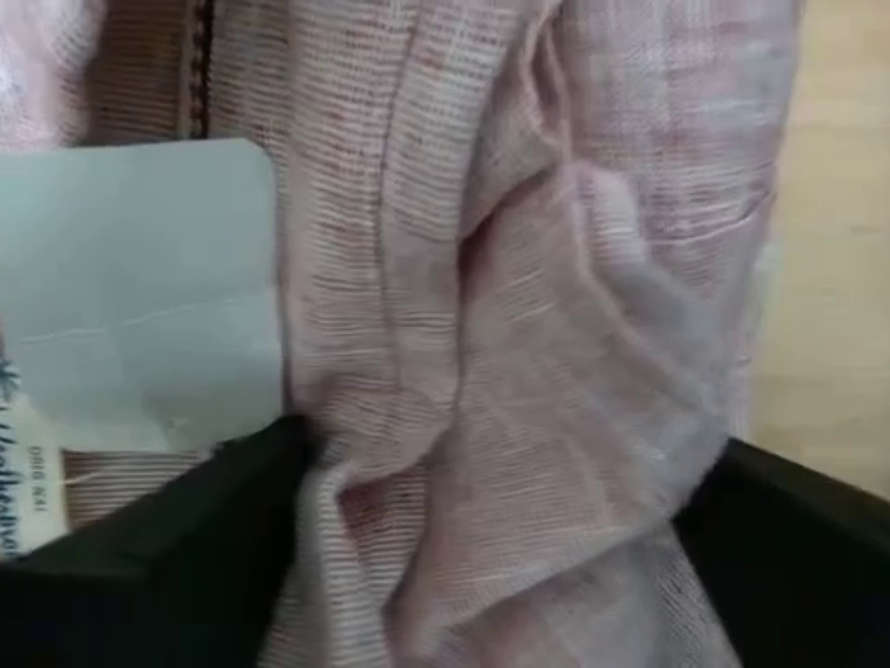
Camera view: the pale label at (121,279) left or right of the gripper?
Left
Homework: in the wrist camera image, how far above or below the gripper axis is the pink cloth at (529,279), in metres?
Up: 0.034 m
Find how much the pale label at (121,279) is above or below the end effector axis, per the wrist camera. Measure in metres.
Up: 0.031 m
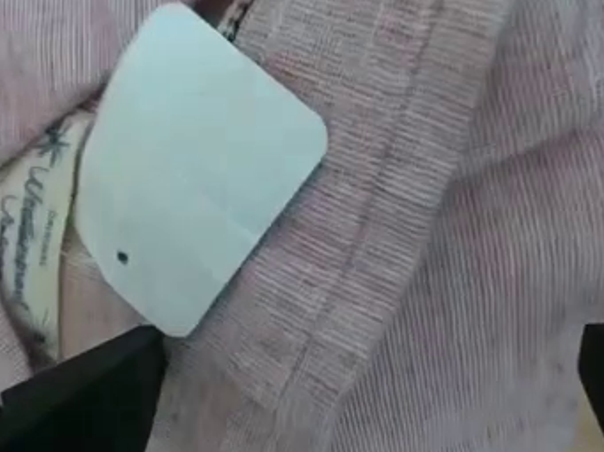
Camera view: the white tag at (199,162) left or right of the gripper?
Left
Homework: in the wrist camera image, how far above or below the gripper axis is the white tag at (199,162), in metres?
Up: 0.036 m
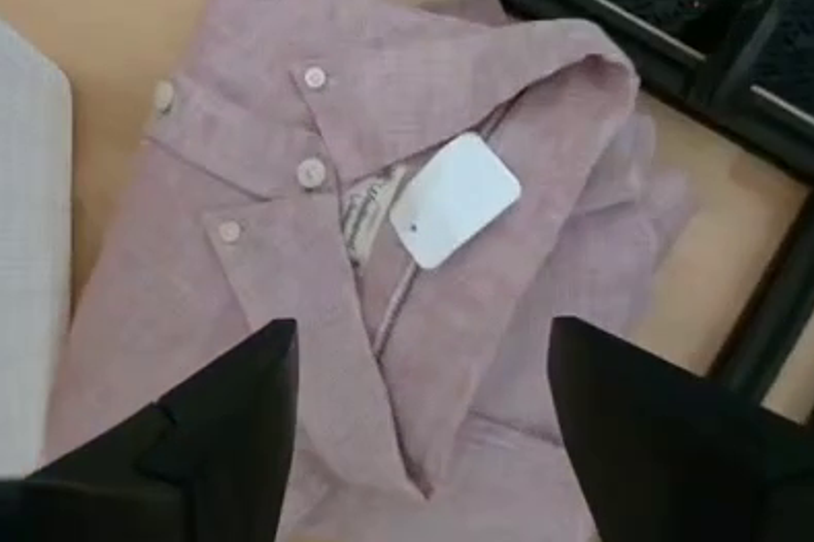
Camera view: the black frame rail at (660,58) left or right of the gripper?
Right
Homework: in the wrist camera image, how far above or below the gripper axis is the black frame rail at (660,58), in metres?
Up: 0.021 m
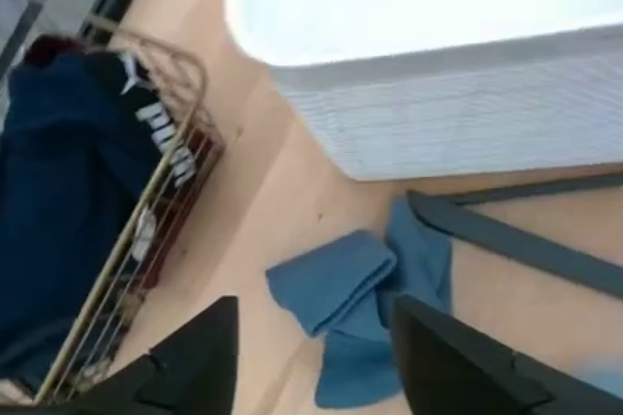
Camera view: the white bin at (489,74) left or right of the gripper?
Right
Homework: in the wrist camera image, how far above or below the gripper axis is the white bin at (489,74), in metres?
Up: 0.054 m
